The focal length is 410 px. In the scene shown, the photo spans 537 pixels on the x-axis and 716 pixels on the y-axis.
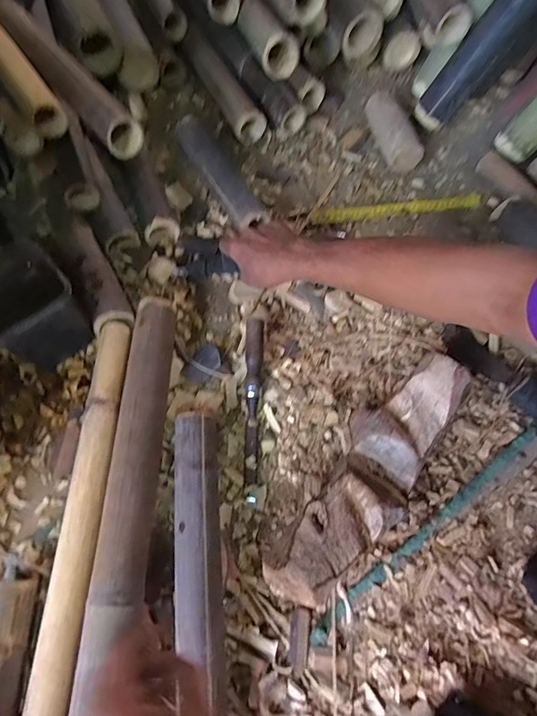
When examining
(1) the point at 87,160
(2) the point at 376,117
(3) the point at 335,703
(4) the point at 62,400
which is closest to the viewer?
(3) the point at 335,703

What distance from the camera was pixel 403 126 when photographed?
68.1 centimetres

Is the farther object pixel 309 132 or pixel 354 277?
pixel 309 132

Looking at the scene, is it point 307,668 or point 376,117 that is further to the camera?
point 376,117

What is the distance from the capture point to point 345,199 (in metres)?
0.712

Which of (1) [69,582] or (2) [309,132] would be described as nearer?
(1) [69,582]

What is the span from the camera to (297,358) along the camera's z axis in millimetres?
566

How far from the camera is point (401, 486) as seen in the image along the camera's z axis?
1.551ft

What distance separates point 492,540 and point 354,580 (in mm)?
171

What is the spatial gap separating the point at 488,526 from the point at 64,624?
18.80 inches

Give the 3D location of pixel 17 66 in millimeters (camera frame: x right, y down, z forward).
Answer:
(-347, -403, 567)

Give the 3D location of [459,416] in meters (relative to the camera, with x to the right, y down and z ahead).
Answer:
(0.255, 0.078, 0.548)

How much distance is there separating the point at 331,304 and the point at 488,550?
36.6 centimetres

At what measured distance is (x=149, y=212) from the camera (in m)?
0.634

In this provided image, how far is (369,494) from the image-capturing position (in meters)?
0.444

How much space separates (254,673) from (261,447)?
23.5cm

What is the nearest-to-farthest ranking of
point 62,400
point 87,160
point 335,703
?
point 335,703
point 62,400
point 87,160

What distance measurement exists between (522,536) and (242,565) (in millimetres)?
333

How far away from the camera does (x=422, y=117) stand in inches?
29.59

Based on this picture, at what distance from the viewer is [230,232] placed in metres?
0.661

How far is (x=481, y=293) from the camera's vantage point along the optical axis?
0.340 m

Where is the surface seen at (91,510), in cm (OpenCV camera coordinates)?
(-19.8, 17.0, 45.9)

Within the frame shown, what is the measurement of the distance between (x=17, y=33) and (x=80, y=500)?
0.666 m
